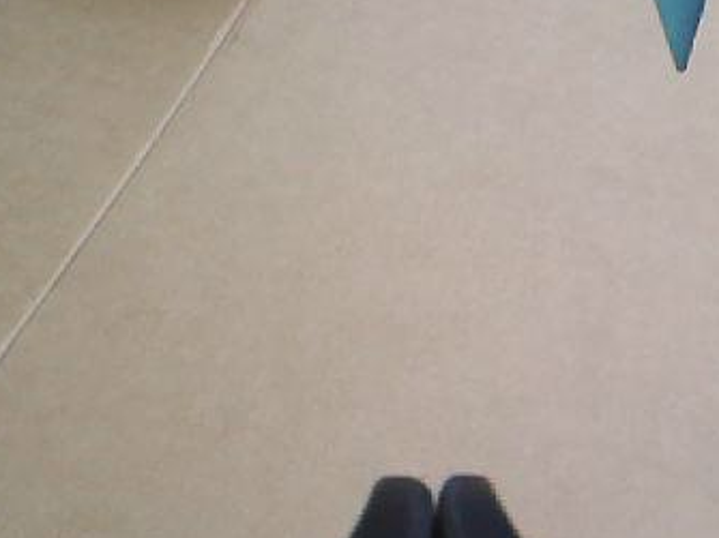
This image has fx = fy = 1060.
Input: Estimate the distance from the camera to the spot at pixel <35, 232>.
Output: About 14.3 in
Input: need distance the spot at pixel <451, 286> to the spot at pixel <393, 5>
Output: About 6.3 in
Input: Could you tell me how far apart the spot at pixel <681, 331> and the spot at pixel <359, 479> really are?
Output: About 4.8 in
Input: Please report the distance between the lens and the spot at pixel <428, 536>.
Output: About 4.0 in
Input: Tell me how far it is between the spot at pixel <35, 232> and the spot at pixel <428, 536>.
Output: About 11.3 in
Input: For this image, determine the depth of the spot at pixel <642, 509>.
Output: About 11.9 in
Input: Is the spot at pixel <359, 479> nearer the camera than the spot at pixel <393, 5>, or is it the reverse?
Output: The spot at pixel <359, 479>
Input: What is the depth value of the spot at pixel <681, 331>?
Output: About 13.7 in
